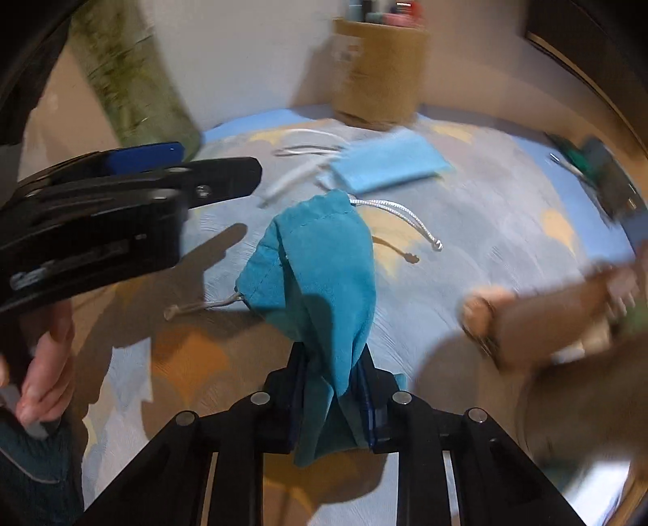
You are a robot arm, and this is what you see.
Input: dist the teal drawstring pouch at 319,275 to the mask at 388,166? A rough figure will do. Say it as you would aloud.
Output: Eleven centimetres
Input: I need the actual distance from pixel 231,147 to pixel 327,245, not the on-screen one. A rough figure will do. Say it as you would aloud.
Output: Eighteen centimetres
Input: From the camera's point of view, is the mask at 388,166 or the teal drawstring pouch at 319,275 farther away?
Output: The mask
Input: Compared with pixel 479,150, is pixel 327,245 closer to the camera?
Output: Yes
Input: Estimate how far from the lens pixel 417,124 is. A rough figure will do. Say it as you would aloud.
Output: Twenty-one centimetres
